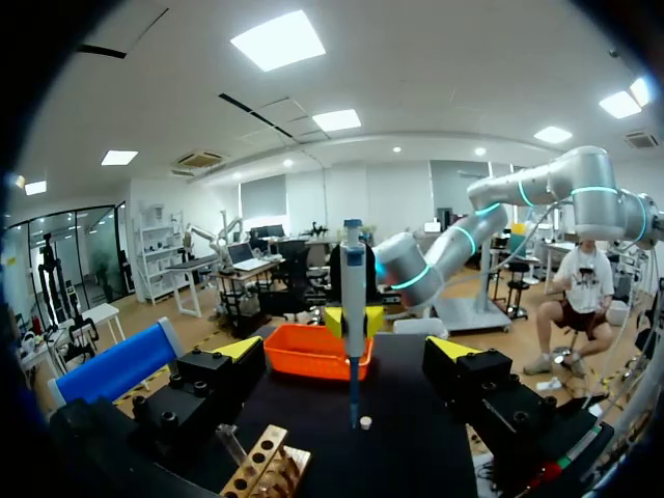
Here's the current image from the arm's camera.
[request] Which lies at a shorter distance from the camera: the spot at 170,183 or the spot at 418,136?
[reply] spot at 418,136
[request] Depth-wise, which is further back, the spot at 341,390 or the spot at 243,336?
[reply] spot at 243,336
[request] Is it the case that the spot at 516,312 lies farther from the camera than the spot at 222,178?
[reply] Nope
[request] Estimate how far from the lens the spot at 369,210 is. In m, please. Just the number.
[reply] 5.17
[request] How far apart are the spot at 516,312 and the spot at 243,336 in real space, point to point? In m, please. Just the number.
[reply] 3.10
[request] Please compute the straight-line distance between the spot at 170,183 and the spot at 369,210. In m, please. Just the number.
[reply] 4.86
